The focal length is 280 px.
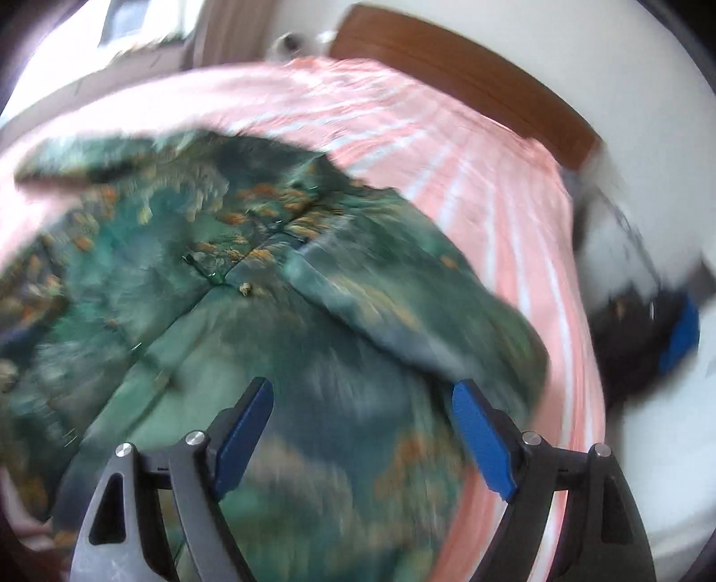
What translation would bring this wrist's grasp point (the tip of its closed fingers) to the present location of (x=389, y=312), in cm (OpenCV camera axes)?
(2.2, -3.3, 9.7)

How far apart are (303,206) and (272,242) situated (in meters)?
0.078

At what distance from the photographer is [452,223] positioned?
0.495 meters

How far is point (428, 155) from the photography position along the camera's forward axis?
0.713m

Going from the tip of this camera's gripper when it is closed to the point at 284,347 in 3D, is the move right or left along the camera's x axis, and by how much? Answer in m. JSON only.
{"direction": "left", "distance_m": 0.059}

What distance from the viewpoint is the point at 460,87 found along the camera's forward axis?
117.3 centimetres

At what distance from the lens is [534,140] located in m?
1.189

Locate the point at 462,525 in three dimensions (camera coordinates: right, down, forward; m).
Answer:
(0.097, 0.209, 0.192)

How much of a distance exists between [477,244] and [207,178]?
1.521ft

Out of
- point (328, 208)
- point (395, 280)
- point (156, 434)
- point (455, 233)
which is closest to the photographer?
point (156, 434)

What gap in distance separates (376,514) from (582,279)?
1.787 m

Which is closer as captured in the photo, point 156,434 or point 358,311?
point 156,434

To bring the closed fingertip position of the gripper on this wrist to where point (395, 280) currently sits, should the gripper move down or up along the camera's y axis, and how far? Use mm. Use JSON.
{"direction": "up", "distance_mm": 61}

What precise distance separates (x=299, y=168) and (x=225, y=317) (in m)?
0.254

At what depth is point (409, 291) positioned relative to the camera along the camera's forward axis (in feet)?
0.804

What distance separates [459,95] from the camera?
1.201 meters

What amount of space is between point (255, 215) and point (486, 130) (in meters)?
1.465

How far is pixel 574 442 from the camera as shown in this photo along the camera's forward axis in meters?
0.298

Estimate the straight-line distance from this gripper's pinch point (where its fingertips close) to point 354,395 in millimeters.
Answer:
83

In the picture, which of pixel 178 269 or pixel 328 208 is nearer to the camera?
pixel 178 269

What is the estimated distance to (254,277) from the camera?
22.6cm

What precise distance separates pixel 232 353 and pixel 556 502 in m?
0.425

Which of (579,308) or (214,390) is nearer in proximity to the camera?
(214,390)

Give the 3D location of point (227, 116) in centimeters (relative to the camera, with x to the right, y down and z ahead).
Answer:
(-29.4, -42.1, 44.8)

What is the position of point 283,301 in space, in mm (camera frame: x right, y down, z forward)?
(-64, -5, 224)

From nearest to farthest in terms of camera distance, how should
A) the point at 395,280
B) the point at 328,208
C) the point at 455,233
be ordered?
the point at 395,280, the point at 328,208, the point at 455,233

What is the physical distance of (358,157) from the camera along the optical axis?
0.522 meters
